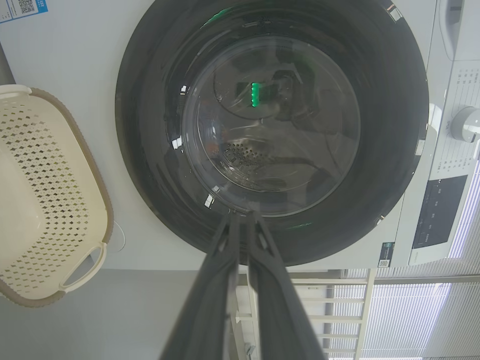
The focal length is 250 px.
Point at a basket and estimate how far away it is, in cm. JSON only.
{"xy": [21, 223], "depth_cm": 43.9}
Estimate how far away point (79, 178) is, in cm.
44.4
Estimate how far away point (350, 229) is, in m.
0.433
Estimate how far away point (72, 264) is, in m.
0.415
